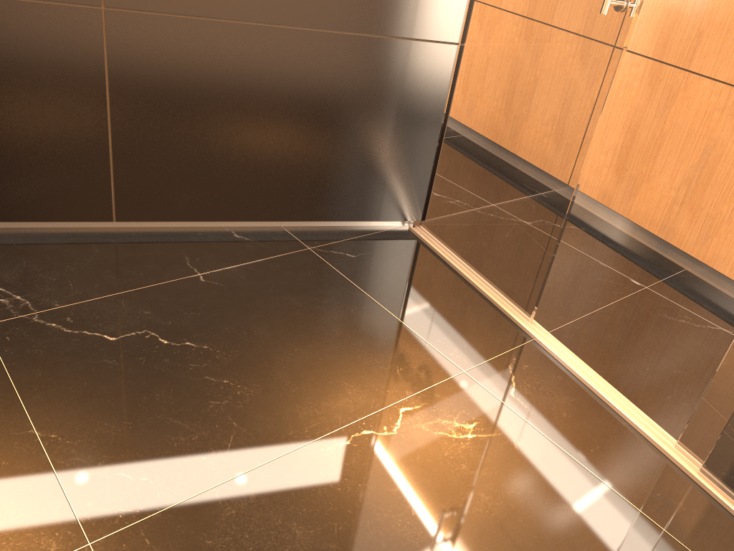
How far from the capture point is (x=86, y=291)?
239cm

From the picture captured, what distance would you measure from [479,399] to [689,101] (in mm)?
2049

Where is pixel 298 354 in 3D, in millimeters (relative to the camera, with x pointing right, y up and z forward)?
(-244, -280, 2267)

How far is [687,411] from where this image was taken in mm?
2327

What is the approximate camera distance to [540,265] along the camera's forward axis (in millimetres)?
2557

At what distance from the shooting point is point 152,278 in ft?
8.33

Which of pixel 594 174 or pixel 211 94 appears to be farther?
pixel 594 174

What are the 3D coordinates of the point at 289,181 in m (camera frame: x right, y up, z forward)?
(-0.35, 0.43, 2.93)

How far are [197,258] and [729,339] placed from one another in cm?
236

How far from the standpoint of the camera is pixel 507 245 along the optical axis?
2711 millimetres

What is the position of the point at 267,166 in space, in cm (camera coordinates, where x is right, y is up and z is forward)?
(-45, 49, 285)

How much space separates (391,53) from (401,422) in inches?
63.0

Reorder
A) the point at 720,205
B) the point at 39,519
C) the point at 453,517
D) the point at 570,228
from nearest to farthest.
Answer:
the point at 39,519, the point at 453,517, the point at 720,205, the point at 570,228

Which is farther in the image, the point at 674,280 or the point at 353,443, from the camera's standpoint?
the point at 674,280

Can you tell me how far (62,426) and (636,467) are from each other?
1.76 m

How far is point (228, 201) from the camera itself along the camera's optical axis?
9.47ft

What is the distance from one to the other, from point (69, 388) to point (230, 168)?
122 cm

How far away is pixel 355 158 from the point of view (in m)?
2.97

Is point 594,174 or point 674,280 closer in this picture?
point 674,280

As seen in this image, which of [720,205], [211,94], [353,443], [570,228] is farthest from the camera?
[570,228]

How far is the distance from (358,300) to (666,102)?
1.99 m

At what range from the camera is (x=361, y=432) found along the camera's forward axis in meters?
1.98

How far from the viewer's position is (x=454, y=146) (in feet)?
9.65
